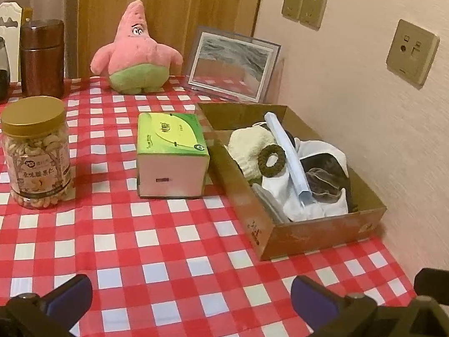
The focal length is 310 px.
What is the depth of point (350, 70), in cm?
49.9
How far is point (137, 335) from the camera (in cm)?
30.1
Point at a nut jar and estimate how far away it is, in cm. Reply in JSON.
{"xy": [38, 153], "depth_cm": 36.8}
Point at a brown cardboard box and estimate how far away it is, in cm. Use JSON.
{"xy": [317, 232], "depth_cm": 39.4}
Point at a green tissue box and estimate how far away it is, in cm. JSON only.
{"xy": [171, 155], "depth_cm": 41.8}
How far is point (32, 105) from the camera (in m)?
0.378
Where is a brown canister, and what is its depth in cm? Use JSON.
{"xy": [42, 59], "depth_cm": 61.1}
